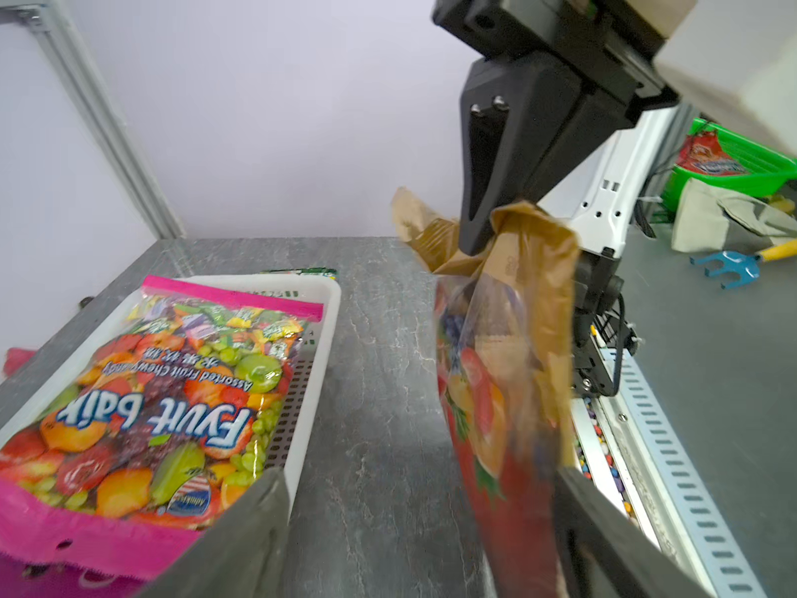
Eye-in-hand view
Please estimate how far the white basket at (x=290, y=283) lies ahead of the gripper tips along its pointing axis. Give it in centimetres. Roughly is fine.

33 centimetres

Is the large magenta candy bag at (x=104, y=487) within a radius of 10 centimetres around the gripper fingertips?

no

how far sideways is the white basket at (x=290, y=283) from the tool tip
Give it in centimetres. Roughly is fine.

left 16 centimetres

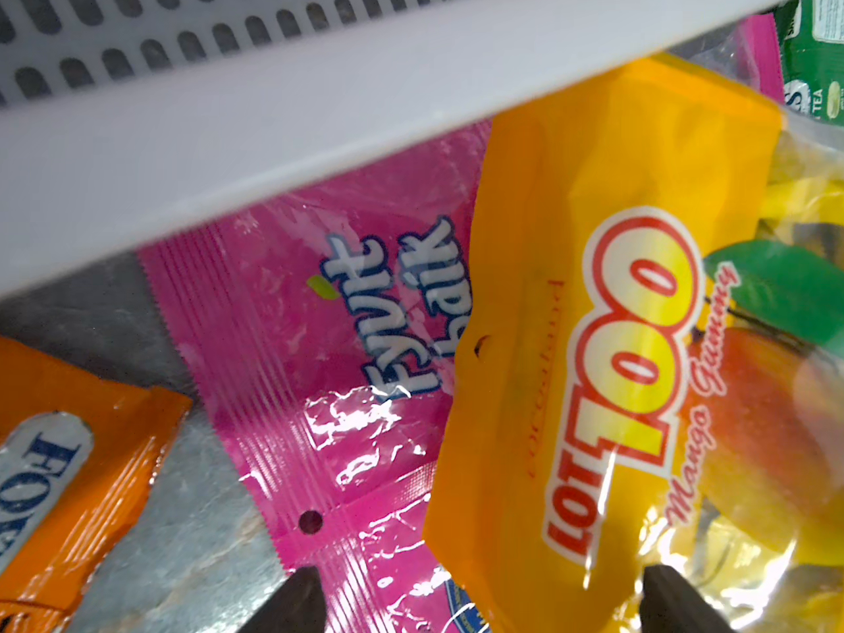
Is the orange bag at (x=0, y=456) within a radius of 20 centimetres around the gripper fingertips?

yes

